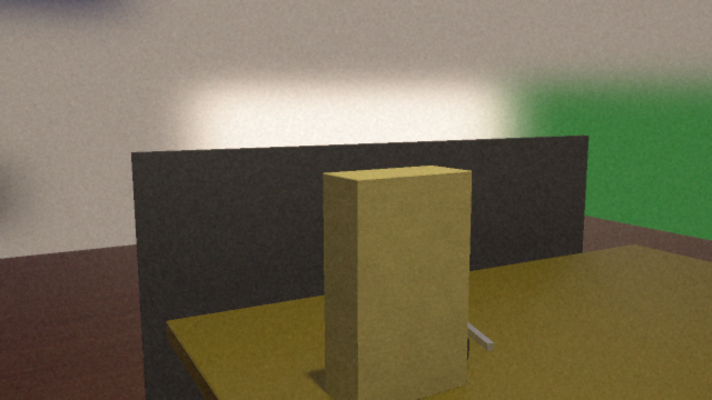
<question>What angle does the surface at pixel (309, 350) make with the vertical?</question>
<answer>90°</answer>
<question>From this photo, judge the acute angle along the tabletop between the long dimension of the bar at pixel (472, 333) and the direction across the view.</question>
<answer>75°</answer>
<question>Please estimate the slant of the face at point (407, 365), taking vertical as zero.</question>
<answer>0°</answer>
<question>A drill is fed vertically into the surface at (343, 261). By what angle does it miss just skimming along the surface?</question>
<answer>0°</answer>
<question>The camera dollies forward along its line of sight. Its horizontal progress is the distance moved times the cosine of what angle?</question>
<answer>9°</answer>
